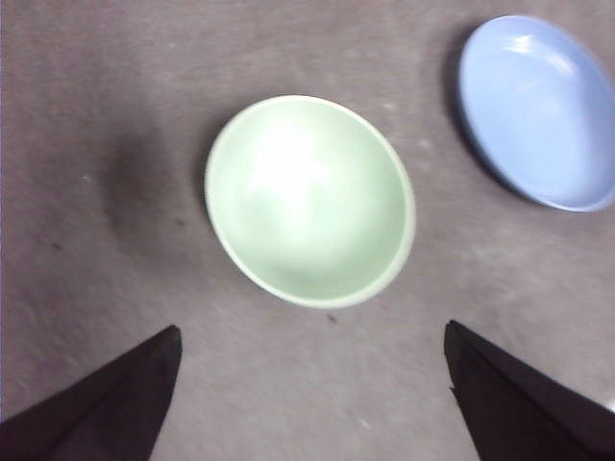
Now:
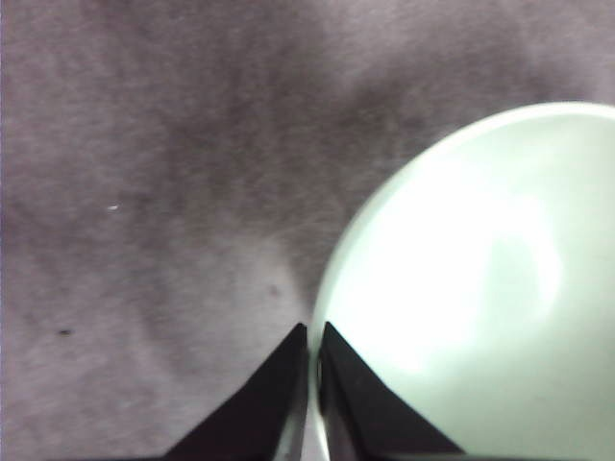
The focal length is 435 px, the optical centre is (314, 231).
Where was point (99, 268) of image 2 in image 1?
[77, 209]
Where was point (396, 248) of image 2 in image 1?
[241, 187]
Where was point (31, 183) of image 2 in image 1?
[41, 166]
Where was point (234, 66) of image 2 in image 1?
[151, 112]
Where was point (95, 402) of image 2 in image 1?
[72, 287]
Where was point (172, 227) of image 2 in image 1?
[119, 187]
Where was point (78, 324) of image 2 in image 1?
[64, 240]
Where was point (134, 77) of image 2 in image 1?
[99, 116]
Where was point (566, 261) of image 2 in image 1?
[330, 195]
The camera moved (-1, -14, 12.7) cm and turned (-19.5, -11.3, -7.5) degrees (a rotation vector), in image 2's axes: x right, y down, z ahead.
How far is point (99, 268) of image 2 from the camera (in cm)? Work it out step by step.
Same point in image 1: (77, 209)
Lens distortion: small
With the camera's turn undone = (77, 209) rotated by (19.5, 11.3, 7.5) degrees = (178, 34)
Shift in y = 34 - 268 = -234 px
Pixels from centre = 34 - 231 = -197 px
Depth = (focal length * move down - pixels from centre * move ahead) / shift = (435 * (-14) - (-197) * 12.7) / (-234) = (-6090 - (-2501.9)) / (-234) = -3588.1 / (-234) = 15.3 cm
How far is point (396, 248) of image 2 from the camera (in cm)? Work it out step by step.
Same point in image 1: (241, 187)
Lens distortion: small
With the camera's turn undone = (241, 187) rotated by (19.5, 11.3, 7.5) degrees = (342, 23)
Shift in y = 23 - 248 = -225 px
Pixels from centre = 23 - 231 = -208 px
Depth = (focal length * move down - pixels from centre * move ahead) / shift = (435 * (-14) - (-208) * 12.7) / (-225) = (-6090 - (-2641.6)) / (-225) = -3448.4 / (-225) = 15.3 cm
